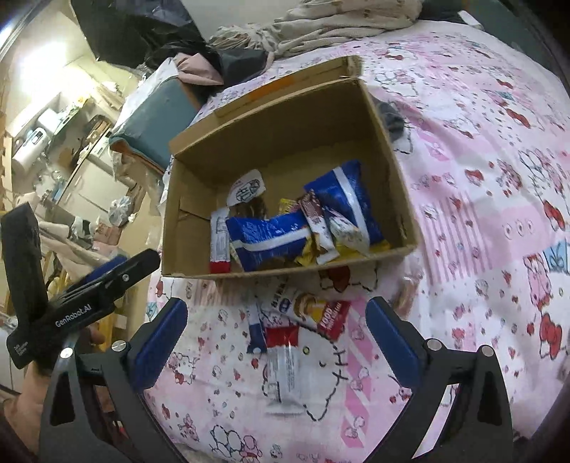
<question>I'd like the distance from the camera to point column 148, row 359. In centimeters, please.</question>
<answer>Approximately 6.4 centimeters</answer>
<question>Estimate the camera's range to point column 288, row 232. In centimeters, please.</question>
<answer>Approximately 24.6 centimeters</answer>
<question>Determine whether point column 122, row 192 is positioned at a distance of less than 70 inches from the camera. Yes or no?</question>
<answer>No</answer>
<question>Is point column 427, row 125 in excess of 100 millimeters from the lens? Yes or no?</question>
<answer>Yes</answer>
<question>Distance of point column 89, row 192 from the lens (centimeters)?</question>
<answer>Approximately 180.3 centimeters</answer>
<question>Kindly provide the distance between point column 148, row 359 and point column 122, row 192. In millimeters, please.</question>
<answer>Approximately 2915 millimeters</answer>
